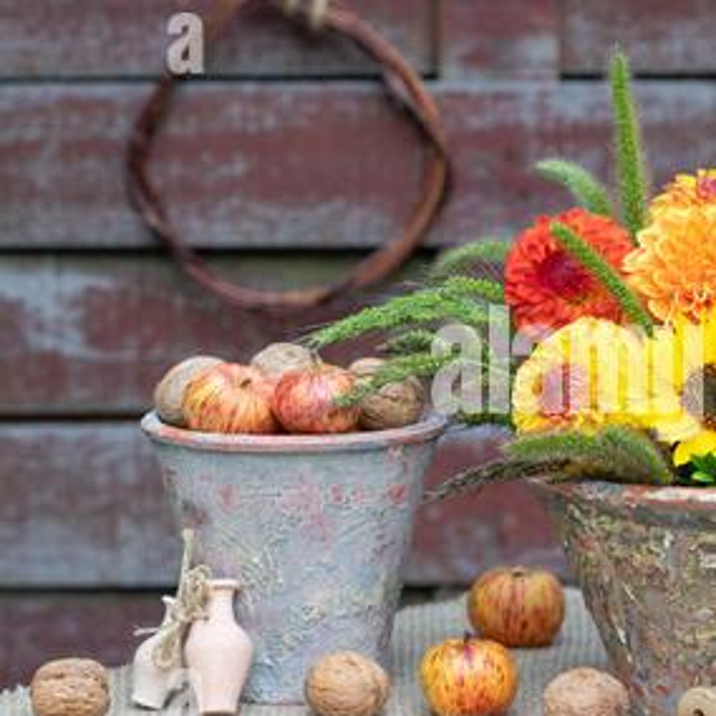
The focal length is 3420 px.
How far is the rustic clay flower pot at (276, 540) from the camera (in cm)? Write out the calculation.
Opposite edges: (140, 429), (443, 429)
Real size ≈ 15.3 cm
Size in the image = 443 - 140 = 303 px
Depth = focal length · real size / size in the image = 3420 · 15.3 / 303 = 172.7 cm
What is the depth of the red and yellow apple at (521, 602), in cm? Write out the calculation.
Opposite edges: (466, 607), (565, 607)
Real size ≈ 5.4 cm
Size in the image = 565 - 466 = 99 px
Depth = focal length · real size / size in the image = 3420 · 5.4 / 99 = 186.5 cm
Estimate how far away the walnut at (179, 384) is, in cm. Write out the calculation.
Opposite edges: (204, 354), (163, 422)
Real size ≈ 4.1 cm
Size in the image = √((204 - 163)² + (422 - 354)²) = 79 px
Depth = focal length · real size / size in the image = 3420 · 4.1 / 79 = 177.5 cm
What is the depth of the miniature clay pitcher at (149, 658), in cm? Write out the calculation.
Opposite edges: (163, 596), (163, 707)
Real size ≈ 5.6 cm
Size in the image = 707 - 596 = 111 px
Depth = focal length · real size / size in the image = 3420 · 5.6 / 111 = 172.5 cm
